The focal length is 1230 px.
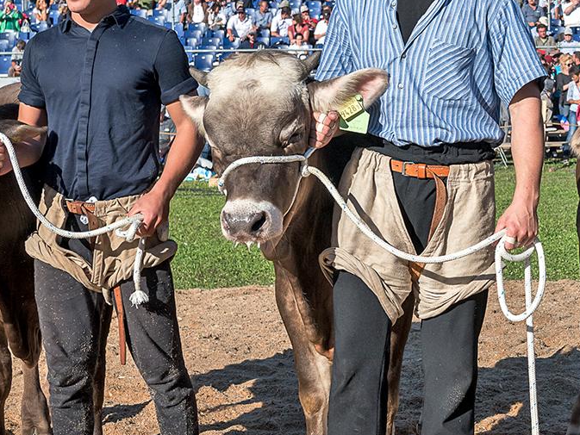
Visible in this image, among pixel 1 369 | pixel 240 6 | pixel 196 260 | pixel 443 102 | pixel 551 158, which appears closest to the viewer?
pixel 443 102

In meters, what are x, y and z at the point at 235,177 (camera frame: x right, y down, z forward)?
(-0.20, -0.15, 4.69)

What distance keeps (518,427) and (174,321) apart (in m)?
2.42

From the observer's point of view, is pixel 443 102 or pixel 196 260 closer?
pixel 443 102

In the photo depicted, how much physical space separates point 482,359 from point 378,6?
4050mm

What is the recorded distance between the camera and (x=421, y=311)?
4653 millimetres

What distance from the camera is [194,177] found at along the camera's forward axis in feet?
73.1

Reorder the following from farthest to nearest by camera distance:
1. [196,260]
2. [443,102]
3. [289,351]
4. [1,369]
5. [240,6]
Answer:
[240,6], [196,260], [289,351], [1,369], [443,102]

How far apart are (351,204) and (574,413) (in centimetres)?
236

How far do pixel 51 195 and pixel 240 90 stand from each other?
3.47 ft

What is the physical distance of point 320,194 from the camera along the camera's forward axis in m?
5.37

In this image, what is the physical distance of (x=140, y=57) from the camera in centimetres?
513

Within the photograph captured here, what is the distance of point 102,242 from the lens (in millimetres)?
5198

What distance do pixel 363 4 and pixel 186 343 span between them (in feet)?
15.5

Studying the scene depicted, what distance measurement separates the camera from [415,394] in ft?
24.7

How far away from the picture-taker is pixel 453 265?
4.59 m

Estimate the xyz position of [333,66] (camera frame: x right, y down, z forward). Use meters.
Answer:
(0.18, -0.60, 4.92)

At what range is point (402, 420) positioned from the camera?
22.7 feet

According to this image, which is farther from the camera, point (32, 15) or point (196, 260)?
point (32, 15)

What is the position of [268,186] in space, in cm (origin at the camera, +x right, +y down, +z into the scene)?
(-8, -12, 469)

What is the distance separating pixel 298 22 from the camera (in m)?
26.3

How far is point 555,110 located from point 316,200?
59.9 ft
